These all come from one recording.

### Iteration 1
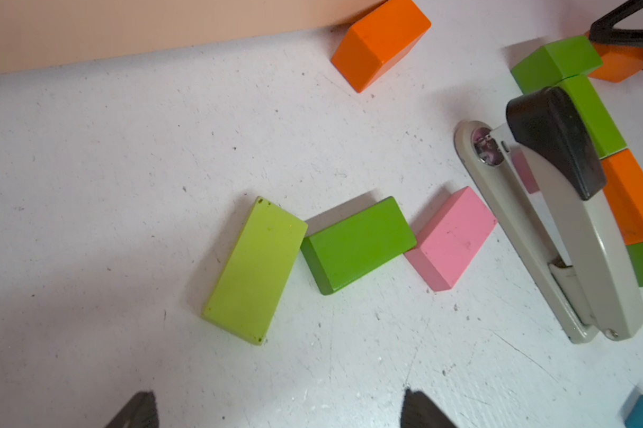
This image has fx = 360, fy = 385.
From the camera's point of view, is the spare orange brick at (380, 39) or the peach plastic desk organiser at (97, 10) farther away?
spare orange brick
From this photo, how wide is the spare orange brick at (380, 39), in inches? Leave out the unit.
1.3

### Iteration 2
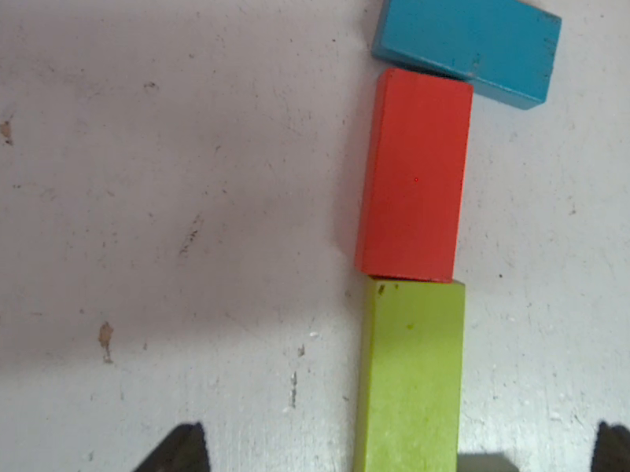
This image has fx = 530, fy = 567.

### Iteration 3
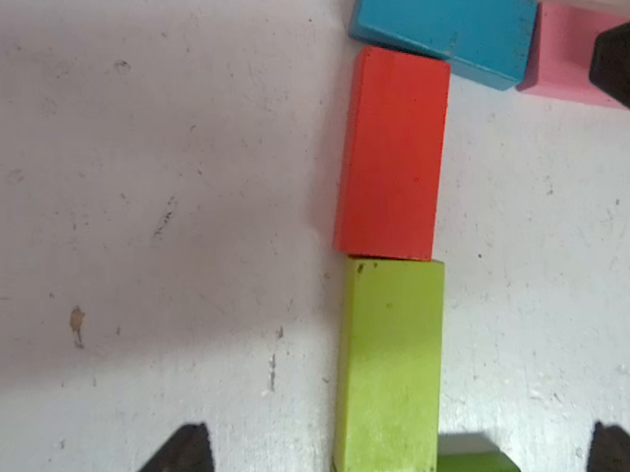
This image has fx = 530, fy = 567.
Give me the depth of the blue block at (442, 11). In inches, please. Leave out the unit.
6.6
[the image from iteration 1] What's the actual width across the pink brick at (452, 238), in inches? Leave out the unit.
1.2
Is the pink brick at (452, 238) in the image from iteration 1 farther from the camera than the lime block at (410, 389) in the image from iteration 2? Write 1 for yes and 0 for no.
1
